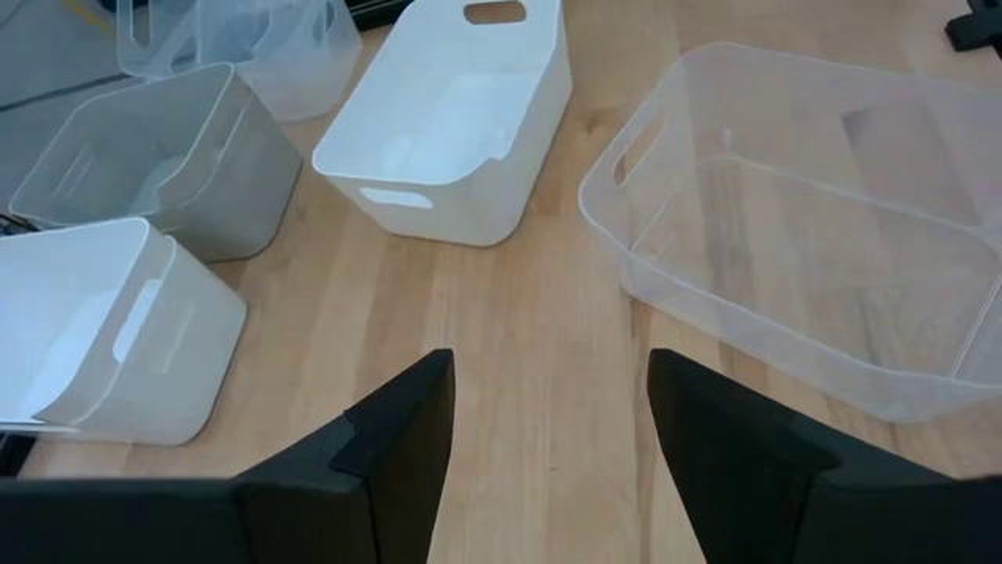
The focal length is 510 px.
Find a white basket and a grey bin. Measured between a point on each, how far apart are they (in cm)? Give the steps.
White basket: pixel (432, 148), depth ≈ 44.1 cm
Grey bin: pixel (168, 141), depth ≈ 51.0 cm
Offset across the image ≈ 28.1 cm
Depth offset = 51.0 − 44.1 = 6.9 cm
Straight-line distance = √(offset across the image² + depth offset²) = √(28.1² + 6.9²) = 28.9 cm
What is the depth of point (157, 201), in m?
0.371
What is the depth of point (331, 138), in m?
0.362
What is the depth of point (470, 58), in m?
0.452
